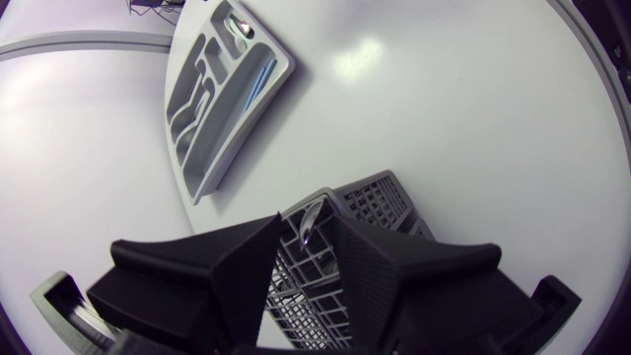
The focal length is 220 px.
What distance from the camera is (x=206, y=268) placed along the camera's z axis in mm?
40

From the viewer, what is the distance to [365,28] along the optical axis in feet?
0.718

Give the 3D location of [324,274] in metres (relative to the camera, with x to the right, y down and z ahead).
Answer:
(0.013, 0.079, 0.141)

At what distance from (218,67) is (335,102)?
0.809ft

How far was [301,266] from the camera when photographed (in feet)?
0.495

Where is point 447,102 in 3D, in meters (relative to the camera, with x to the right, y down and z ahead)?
(0.134, -0.056, 0.178)

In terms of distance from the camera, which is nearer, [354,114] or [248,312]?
[248,312]

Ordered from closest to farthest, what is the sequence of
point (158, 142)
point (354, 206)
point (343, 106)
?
point (354, 206) → point (343, 106) → point (158, 142)

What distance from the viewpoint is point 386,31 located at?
20.4 cm

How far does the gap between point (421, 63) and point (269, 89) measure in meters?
0.182

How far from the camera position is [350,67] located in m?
0.238

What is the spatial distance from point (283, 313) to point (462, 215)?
19.6 cm

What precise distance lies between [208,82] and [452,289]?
434 millimetres

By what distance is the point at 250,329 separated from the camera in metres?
0.065

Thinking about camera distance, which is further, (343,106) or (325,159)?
(325,159)

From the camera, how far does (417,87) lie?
0.638ft

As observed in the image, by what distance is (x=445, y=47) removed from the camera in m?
0.168

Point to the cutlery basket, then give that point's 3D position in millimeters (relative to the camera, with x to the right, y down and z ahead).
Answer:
[388, 192], at (68, 26, 173)
